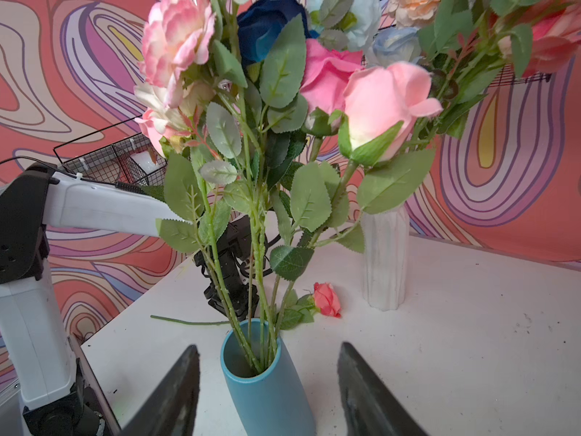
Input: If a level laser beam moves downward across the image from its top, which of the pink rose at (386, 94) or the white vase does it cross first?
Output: The pink rose
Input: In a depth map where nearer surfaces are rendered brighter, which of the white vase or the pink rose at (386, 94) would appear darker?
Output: The white vase
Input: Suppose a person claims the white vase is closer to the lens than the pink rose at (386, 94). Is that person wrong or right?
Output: Wrong
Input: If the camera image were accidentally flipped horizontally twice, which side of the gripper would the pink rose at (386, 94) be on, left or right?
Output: Right
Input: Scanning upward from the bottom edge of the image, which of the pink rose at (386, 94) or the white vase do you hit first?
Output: The white vase
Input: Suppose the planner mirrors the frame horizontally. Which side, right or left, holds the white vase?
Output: Left
